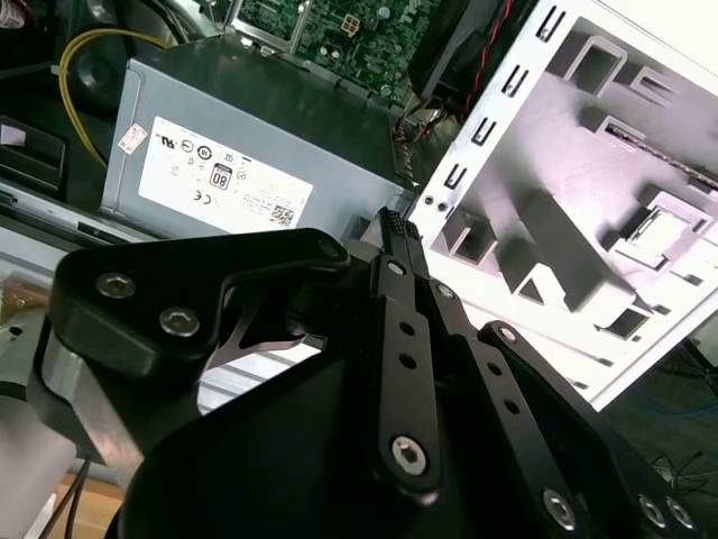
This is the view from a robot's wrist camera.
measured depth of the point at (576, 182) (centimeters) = 36.6
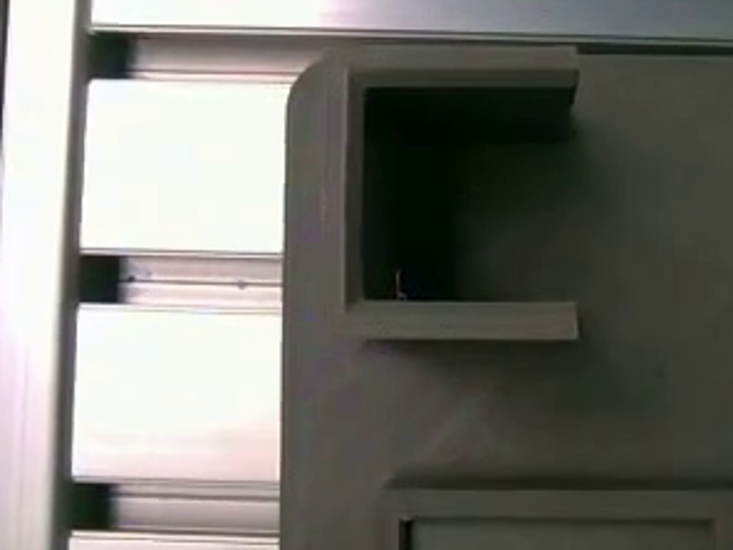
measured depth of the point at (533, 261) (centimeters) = 16.3
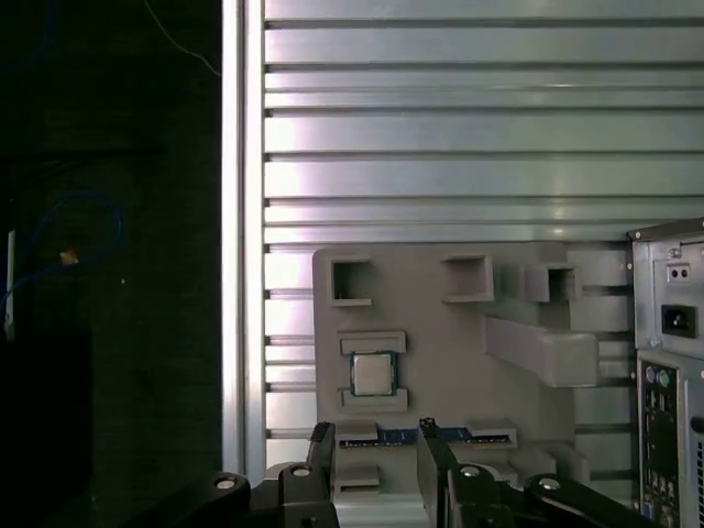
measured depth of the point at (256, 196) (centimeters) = 38.0
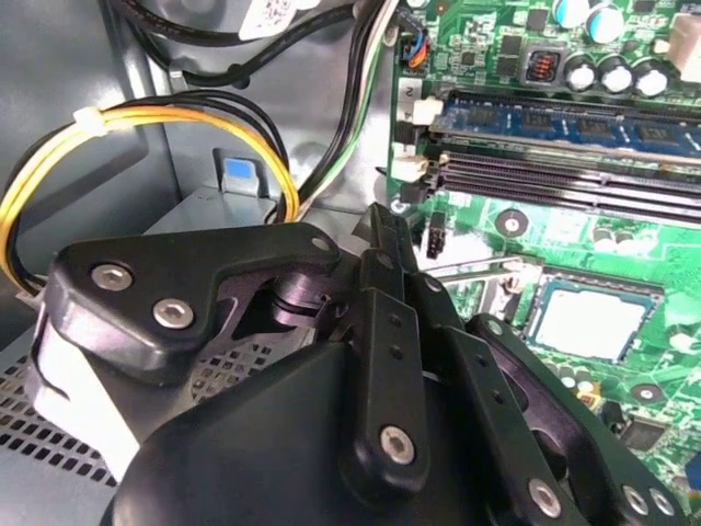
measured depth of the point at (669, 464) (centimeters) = 21.5
